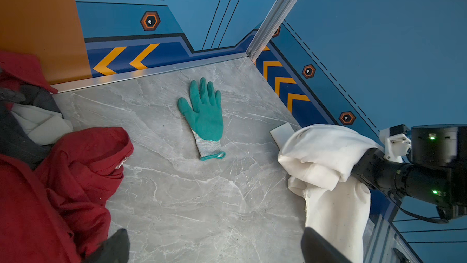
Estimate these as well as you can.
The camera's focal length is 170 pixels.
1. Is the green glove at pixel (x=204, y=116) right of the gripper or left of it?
Left
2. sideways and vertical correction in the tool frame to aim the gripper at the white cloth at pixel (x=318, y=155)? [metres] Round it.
0.22 metres right; 0.11 metres down
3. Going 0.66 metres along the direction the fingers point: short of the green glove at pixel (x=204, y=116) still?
No
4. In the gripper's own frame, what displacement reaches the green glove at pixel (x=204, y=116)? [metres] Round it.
0.03 metres left; 0.07 metres down; 0.36 metres forward
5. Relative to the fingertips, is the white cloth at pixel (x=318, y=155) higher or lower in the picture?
Higher
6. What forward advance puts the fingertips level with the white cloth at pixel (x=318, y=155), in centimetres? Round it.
Roughly 26 centimetres
